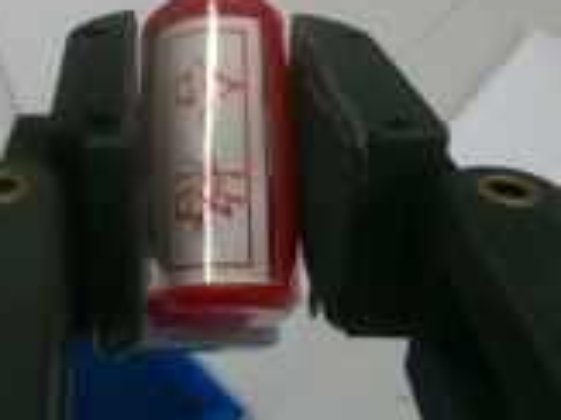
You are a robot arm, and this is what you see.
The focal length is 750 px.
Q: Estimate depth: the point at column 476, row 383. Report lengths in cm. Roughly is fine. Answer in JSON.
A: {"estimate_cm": 8}
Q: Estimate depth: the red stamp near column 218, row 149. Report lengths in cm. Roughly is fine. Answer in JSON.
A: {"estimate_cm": 10}
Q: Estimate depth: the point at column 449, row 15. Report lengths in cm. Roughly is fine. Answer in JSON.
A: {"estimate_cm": 32}
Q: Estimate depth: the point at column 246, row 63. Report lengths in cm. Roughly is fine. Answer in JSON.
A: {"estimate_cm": 10}
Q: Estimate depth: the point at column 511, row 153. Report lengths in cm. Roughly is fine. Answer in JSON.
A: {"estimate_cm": 29}
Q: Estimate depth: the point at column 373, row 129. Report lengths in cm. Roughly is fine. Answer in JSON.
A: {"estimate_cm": 8}
